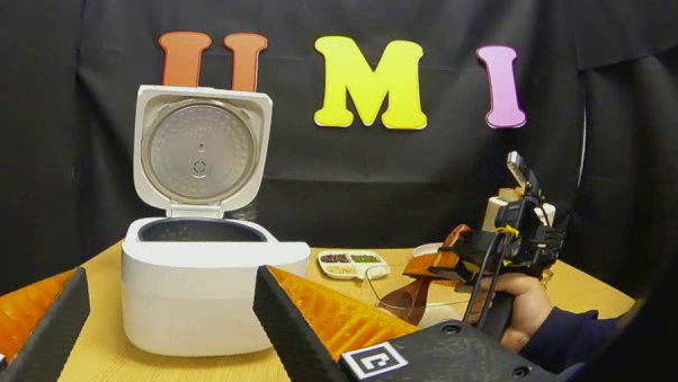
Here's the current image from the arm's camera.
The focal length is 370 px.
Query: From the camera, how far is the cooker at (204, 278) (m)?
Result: 0.349 metres
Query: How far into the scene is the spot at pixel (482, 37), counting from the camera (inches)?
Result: 39.9 inches
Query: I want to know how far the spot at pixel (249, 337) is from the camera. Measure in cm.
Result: 41.1 centimetres
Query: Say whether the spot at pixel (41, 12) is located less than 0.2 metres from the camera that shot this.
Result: no
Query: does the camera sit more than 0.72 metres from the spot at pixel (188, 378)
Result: no
